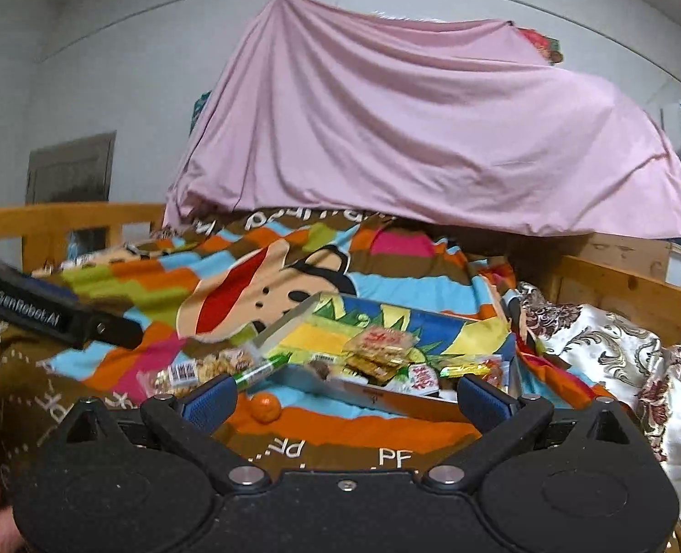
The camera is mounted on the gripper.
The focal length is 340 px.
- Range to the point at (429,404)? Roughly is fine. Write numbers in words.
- thirty-four centimetres
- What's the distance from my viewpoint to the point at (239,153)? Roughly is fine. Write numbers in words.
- one hundred two centimetres
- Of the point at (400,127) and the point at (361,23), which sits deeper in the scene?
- the point at (361,23)
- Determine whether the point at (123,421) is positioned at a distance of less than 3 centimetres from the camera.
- no
